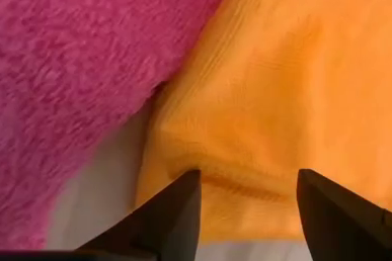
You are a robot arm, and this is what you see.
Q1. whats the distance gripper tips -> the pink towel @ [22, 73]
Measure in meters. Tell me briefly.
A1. The distance separating the pink towel @ [22, 73] from the fingertips is 0.074 m.

